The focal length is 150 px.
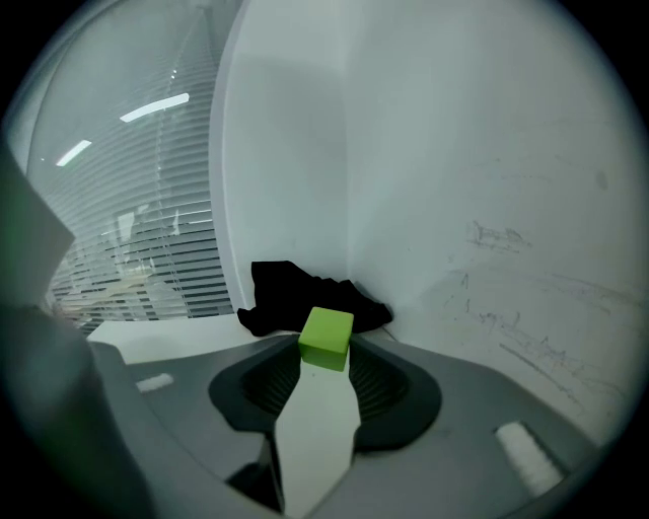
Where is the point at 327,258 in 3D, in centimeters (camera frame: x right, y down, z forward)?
(0.6, -0.1, 36.8)

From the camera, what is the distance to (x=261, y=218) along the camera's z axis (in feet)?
0.997

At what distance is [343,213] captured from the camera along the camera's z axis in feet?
1.134

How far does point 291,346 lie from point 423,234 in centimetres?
19.0

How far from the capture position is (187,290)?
32.5 cm

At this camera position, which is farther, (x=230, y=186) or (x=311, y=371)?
(x=230, y=186)

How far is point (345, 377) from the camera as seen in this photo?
7.09 inches

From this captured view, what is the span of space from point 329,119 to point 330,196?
18.2cm

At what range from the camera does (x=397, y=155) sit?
0.610ft

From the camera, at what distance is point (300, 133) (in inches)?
10.88

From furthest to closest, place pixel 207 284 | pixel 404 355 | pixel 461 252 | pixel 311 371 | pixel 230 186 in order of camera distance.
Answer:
pixel 207 284 → pixel 230 186 → pixel 311 371 → pixel 461 252 → pixel 404 355

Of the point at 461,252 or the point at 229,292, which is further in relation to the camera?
the point at 229,292

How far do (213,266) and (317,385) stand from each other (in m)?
0.352

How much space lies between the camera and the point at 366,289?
0.319 metres

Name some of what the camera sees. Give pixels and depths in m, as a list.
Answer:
- green toy block (327, 338): 0.105 m

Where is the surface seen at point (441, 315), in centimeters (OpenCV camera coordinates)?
(14.4, 6.9, 15.6)

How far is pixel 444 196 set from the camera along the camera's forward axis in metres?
0.136

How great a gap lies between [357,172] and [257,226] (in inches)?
9.30
